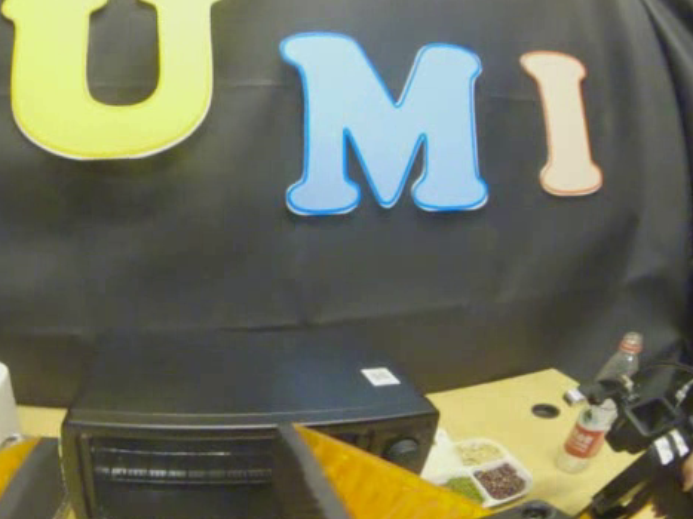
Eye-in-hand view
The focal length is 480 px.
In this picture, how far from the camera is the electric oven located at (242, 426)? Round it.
0.39m
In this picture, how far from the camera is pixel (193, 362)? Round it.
0.50m
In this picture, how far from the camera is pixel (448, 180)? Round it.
0.79m
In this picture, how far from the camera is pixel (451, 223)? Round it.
0.81m
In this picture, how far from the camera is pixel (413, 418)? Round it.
0.44m
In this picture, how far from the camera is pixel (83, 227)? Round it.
0.61m
